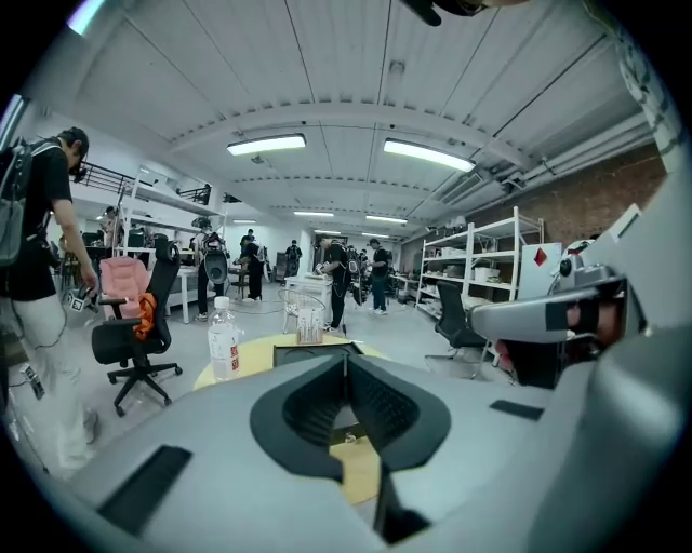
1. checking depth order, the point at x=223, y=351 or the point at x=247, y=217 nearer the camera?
The point at x=223, y=351
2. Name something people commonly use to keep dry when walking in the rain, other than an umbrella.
A raincoat
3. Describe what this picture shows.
A fisheye view past a gripper's dark jaws shows a bright, busy workshop with several people standing around, office chairs, white shelving and a round table with a bottle on it.
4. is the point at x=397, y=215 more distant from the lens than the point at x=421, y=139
Yes
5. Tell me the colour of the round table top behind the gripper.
The round table top is yellow.
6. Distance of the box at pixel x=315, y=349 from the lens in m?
0.44m
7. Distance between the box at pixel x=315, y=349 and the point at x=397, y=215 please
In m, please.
4.93m
